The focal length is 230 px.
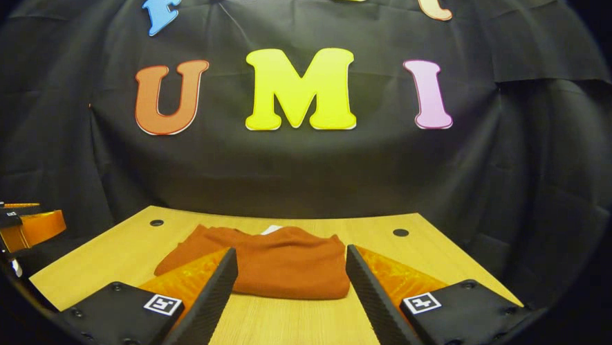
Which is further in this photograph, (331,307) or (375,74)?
(375,74)

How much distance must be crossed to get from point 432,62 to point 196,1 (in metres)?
1.018

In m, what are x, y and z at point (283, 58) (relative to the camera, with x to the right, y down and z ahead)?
(-0.073, -0.434, 0.653)

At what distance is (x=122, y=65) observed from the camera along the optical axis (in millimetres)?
547

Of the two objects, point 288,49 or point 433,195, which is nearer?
point 288,49

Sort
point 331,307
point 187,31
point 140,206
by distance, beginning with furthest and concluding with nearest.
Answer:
1. point 140,206
2. point 187,31
3. point 331,307

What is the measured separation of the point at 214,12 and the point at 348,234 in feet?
3.417

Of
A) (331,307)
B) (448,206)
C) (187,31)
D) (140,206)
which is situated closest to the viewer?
(331,307)

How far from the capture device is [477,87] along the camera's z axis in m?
0.668

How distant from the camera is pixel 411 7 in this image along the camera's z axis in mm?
621

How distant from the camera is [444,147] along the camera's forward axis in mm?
721

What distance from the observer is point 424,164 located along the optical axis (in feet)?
2.409

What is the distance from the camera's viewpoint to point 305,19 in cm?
63.3

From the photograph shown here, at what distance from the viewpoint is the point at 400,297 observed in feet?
0.260

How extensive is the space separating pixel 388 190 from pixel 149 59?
106.7cm

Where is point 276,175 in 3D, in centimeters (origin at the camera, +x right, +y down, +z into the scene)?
(-9.5, 1.3, 72.4)

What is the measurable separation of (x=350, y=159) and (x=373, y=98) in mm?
247

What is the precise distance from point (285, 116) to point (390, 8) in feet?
2.307

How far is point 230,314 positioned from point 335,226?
1.524 ft

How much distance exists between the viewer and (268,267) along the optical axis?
0.448 m

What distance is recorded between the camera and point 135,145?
643mm

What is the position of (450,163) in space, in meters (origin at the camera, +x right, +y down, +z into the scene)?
(0.572, -0.024, 0.741)

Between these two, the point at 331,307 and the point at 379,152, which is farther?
the point at 379,152
